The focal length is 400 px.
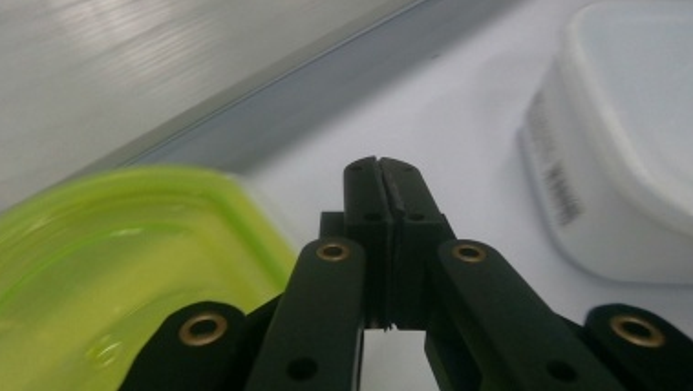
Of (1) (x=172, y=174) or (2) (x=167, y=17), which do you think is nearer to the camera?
(1) (x=172, y=174)

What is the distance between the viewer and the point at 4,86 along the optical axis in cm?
20.3

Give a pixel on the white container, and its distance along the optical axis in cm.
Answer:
(659, 126), 13.3 cm

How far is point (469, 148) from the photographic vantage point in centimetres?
20.7

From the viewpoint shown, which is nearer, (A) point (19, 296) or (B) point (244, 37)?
(A) point (19, 296)

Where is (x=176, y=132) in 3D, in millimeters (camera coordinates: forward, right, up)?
(200, -85, 32)

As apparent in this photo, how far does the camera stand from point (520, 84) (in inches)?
9.22

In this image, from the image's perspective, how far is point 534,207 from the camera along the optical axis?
19.0 centimetres

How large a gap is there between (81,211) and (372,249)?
0.145m

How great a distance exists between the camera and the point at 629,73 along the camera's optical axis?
5.77 inches

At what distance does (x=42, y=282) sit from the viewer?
6.33 inches

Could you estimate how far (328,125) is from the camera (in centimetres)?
21.3

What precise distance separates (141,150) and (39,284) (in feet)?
0.231

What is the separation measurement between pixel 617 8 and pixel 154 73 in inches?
8.63

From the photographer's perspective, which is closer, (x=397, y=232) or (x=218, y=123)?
(x=397, y=232)

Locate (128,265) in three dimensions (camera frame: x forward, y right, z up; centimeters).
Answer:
(16.7, -9.2, -3.0)

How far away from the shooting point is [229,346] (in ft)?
0.191

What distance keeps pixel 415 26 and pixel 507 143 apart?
4.10 inches
